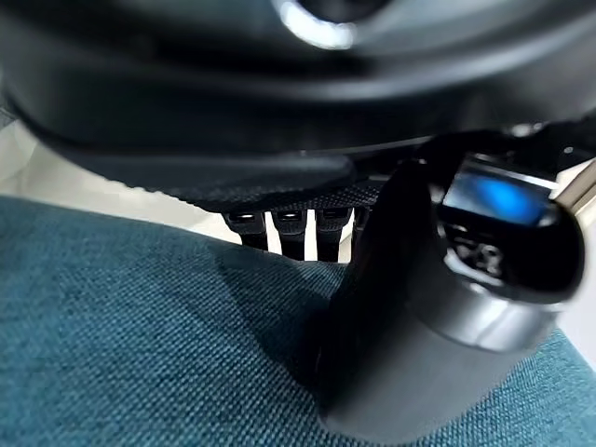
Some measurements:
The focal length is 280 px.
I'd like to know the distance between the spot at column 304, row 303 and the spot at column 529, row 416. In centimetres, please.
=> It comes to 7.9 centimetres.
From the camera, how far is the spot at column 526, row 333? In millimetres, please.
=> Somewhere near 44 millimetres.
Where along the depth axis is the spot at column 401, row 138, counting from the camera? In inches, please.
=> 2.1 inches or so.
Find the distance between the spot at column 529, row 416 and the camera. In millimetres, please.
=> Approximately 88 millimetres.
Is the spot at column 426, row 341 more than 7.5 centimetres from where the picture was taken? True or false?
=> False.
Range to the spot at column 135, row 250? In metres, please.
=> About 0.088 metres from the camera.
